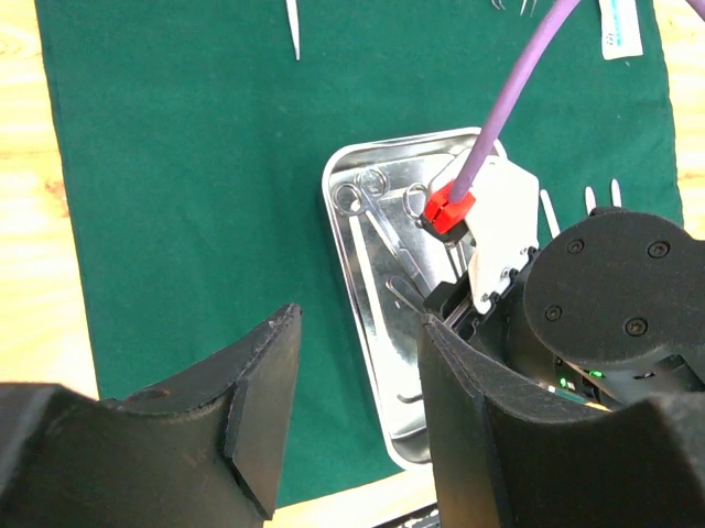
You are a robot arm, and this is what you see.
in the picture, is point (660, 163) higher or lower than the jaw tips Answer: Higher
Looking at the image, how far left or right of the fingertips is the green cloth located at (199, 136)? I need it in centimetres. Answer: Left 11.6 cm
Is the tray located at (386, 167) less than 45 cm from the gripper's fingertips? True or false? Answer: True
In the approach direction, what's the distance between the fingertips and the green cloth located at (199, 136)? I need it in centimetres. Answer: Approx. 18.1 cm
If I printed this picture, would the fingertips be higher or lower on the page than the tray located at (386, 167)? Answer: Lower
